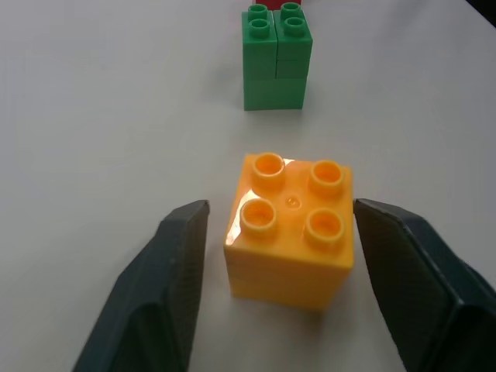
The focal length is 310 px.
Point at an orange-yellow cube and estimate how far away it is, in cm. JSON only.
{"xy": [288, 243], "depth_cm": 7.7}
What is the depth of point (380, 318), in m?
0.09
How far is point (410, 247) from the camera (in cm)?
6.8
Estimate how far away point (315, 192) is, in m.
0.09
